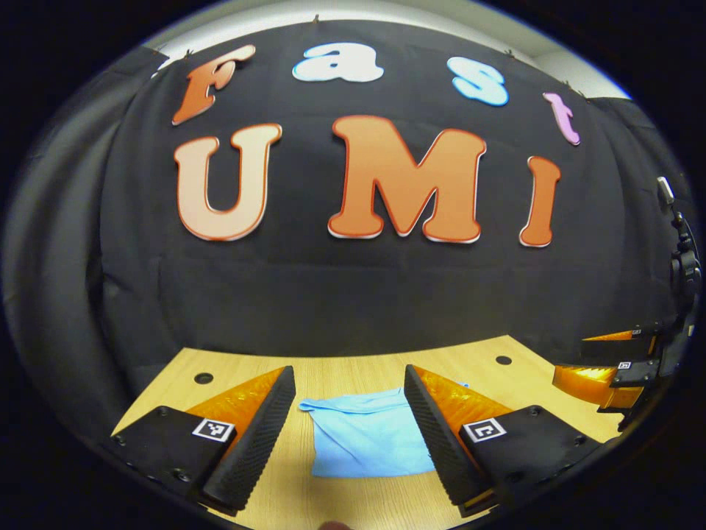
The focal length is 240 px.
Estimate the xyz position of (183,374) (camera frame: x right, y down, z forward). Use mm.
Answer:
(-480, 349, 467)

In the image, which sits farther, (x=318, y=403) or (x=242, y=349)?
(x=242, y=349)

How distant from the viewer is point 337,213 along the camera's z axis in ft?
1.655

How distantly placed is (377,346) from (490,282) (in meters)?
0.391

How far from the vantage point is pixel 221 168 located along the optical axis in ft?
1.499

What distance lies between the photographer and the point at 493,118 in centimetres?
43.8

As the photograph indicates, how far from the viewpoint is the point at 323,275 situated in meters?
0.552

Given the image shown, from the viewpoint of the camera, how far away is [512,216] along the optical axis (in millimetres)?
529

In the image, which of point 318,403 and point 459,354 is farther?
point 459,354

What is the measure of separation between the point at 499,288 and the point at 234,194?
2.544ft

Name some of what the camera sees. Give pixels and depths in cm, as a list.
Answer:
- wooden table (350, 372): 59.4 cm
- light blue shirt (368, 438): 33.2 cm
- black cloth wall (350, 287): 56.8 cm

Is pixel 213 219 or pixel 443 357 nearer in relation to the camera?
pixel 213 219

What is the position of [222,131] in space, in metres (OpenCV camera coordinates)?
(-0.320, -0.379, 0.427)

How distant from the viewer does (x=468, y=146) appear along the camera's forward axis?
1.515 ft

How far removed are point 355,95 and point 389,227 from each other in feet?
1.258

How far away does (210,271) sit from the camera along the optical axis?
1.729 ft

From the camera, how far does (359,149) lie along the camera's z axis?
0.457m

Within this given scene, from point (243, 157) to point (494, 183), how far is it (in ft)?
2.037
